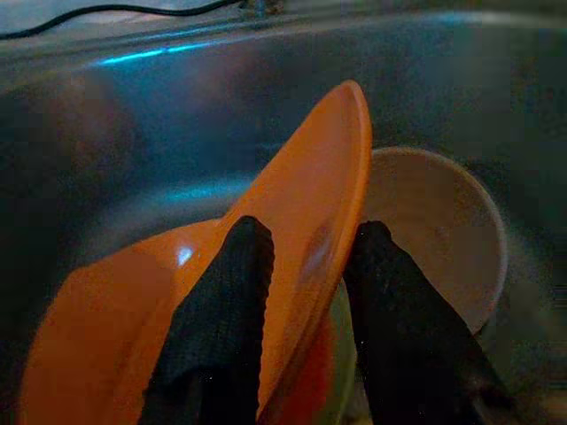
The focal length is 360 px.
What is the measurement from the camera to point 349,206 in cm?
9.0

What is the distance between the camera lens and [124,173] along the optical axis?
36.8 centimetres

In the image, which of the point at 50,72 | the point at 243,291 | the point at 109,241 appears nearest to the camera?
the point at 243,291

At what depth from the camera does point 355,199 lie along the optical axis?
91 mm

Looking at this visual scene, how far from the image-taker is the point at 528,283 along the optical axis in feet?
0.938

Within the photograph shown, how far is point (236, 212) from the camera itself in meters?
0.245

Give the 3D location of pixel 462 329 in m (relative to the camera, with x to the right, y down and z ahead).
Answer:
(0.032, 0.022, 0.062)

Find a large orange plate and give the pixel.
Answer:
(301, 239)

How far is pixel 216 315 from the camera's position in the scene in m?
0.063

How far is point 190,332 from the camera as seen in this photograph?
0.201 feet

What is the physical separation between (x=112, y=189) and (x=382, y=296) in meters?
0.359

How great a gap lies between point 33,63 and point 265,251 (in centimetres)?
34.2

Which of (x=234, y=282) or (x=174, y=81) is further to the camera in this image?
(x=174, y=81)

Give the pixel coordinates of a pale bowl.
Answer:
[434,229]

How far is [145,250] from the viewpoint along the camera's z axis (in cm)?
29.6

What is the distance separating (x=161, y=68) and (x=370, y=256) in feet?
1.016

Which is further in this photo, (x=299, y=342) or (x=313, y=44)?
(x=313, y=44)

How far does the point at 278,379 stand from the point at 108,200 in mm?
348

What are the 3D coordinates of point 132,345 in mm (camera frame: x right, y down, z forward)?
(-109, 101, 254)
